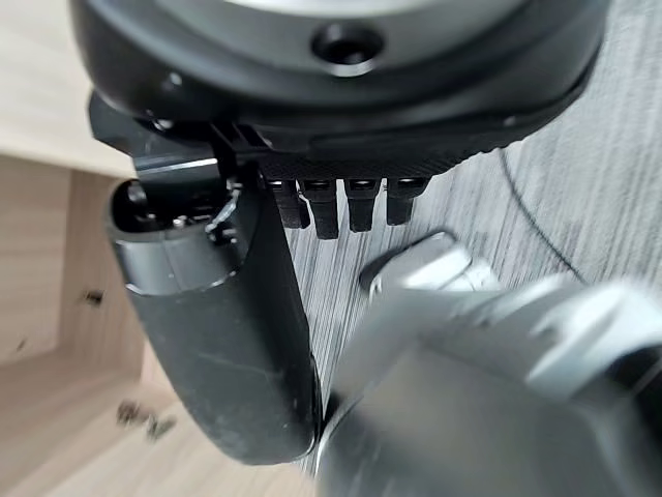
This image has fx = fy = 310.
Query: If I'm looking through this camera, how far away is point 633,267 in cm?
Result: 48.0 centimetres
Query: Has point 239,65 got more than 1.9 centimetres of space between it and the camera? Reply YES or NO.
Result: YES
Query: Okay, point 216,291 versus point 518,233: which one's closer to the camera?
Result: point 216,291
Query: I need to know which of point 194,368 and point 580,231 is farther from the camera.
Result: point 580,231
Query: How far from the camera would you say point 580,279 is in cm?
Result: 49.8 centimetres
